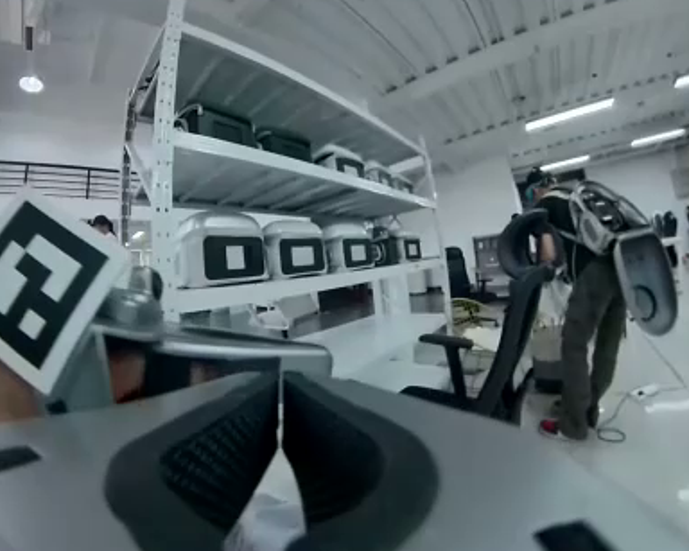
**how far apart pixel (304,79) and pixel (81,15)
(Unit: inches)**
167.3 inches

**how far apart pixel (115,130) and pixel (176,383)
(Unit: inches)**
272.1 inches

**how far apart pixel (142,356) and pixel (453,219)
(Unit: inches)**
236.4 inches

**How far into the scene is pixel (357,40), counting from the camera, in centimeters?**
181.7 centimeters

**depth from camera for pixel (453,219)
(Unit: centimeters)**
550.7 centimeters

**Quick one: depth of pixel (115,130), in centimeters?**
398.0 centimeters

